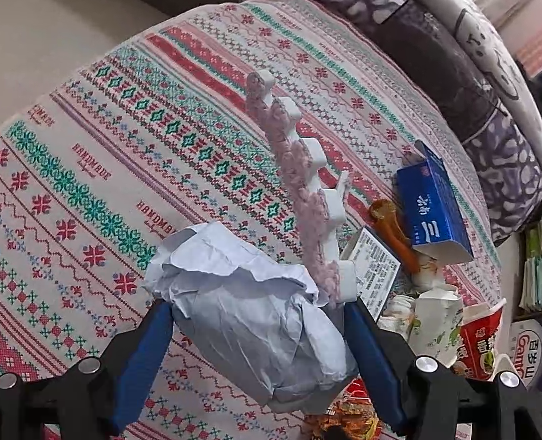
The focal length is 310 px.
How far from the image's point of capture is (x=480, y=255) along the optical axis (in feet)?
1.264

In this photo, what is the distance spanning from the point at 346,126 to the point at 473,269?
0.268 metres

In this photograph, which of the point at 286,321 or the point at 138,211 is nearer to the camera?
the point at 286,321

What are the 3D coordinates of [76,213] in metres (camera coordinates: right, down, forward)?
(-0.135, -0.005, 0.184)

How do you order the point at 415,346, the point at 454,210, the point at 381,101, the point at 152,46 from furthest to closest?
the point at 381,101 → the point at 454,210 → the point at 152,46 → the point at 415,346

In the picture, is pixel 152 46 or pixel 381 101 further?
pixel 381 101

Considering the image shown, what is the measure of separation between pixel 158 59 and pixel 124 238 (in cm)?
17.6

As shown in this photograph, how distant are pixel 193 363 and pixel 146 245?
88mm

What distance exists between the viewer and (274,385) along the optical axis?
0.097 meters

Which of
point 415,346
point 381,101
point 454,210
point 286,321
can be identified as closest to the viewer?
point 286,321

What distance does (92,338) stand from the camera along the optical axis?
165mm

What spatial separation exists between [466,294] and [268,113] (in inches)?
14.33

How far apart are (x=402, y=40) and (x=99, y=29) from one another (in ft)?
2.148

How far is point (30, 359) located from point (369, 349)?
7.89 inches

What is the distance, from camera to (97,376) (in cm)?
6.3

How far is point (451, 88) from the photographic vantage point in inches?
17.75

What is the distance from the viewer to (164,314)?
106 millimetres

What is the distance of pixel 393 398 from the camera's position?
65 mm

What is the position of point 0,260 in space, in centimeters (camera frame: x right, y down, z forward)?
(-18.4, 2.7, 14.8)

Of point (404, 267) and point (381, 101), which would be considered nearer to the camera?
point (404, 267)

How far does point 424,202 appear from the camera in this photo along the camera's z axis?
0.947 ft

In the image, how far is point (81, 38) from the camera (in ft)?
1.686

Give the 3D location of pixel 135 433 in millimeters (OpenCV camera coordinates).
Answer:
(-89, 142, 154)
